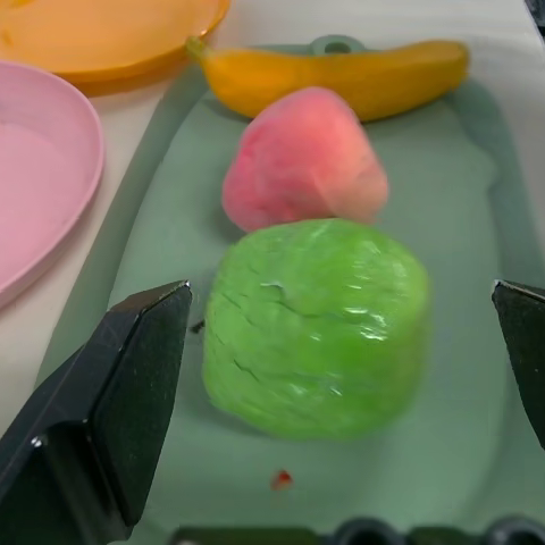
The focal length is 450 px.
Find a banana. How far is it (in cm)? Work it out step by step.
Pixel: (383, 84)
Edge pixels: (206, 78), (461, 81)
Span in the image = √((461 − 206)² + (81 − 78)²) = 255 px
True span ≈ 15.1 cm
Depth = focal length × true span / span in the image = 450 × 15.1 / 255 = 26.6 cm
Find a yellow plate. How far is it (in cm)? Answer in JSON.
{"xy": [23, 36], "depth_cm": 31.0}
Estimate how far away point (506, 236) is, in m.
0.21
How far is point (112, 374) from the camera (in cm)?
6.4
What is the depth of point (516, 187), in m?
0.24
